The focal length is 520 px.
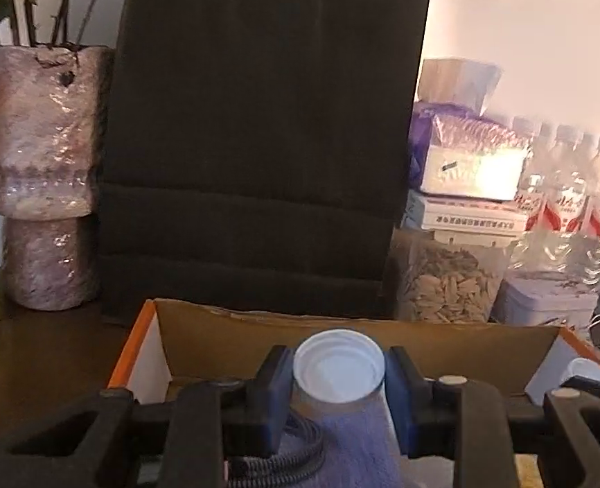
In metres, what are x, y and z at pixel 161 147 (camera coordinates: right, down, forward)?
(-0.116, -0.079, 0.415)

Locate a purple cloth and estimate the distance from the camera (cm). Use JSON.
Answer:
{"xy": [352, 457], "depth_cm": 26.1}

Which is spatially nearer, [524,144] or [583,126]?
[524,144]

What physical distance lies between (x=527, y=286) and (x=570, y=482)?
1.526 feet

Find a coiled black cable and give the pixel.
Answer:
(276, 464)

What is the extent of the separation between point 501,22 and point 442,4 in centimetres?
7.4

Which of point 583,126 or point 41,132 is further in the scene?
point 583,126

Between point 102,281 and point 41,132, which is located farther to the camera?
point 102,281

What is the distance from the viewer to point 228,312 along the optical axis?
36.0cm

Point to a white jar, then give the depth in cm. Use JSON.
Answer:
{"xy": [339, 373], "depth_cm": 14.1}

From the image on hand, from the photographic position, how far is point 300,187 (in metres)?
0.433

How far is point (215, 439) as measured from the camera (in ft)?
0.262

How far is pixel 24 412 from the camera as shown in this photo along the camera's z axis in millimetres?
315

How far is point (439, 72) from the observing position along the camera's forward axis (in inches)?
18.75

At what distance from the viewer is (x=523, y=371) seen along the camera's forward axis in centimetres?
39.9

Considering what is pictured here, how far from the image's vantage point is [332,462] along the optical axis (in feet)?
0.860

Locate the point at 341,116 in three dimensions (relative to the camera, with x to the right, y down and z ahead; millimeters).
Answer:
(33, -104, 413)

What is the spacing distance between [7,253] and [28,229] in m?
0.043

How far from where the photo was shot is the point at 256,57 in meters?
0.399

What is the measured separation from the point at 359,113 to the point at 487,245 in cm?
16.5
